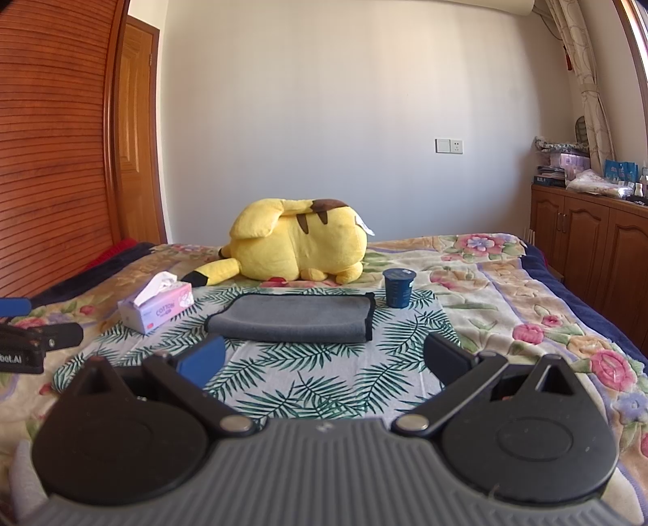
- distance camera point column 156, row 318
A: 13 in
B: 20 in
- B
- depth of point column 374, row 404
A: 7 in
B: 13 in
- B
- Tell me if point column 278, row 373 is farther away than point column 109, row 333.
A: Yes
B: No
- B
